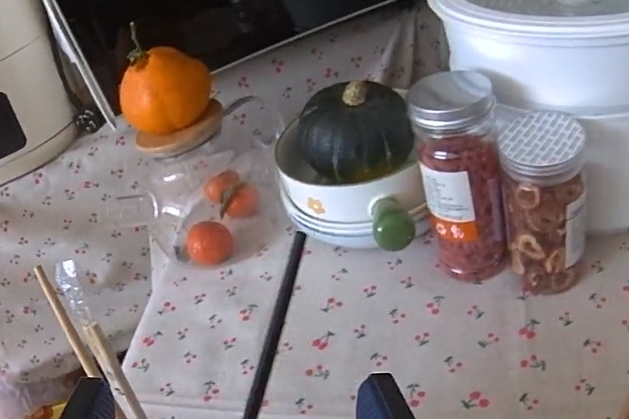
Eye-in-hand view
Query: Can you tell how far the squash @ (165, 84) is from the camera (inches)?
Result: 17.5
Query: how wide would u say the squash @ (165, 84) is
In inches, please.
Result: 3.0
